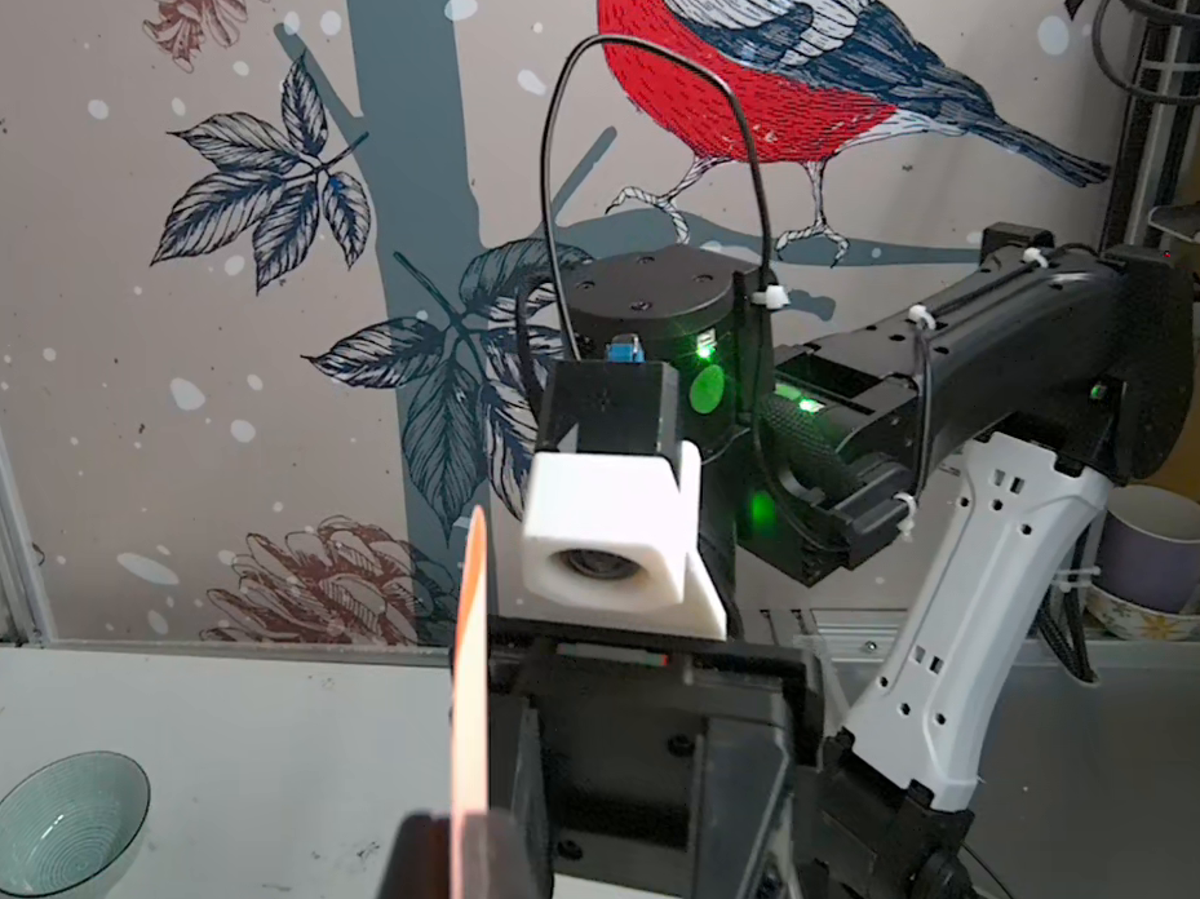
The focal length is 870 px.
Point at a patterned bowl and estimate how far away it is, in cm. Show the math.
Location: (62, 836)
Opposite edges: (13, 791), (126, 866)
Apparent size = √((126 − 13)² + (866 − 791)²) = 136 px
Real size ≈ 10.2 cm
Distance = focal length × real size ÷ apparent size = 870 × 10.2 ÷ 136 = 65.2 cm
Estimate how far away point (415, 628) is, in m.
0.908
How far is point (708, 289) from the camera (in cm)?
28.7
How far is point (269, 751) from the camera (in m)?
0.740
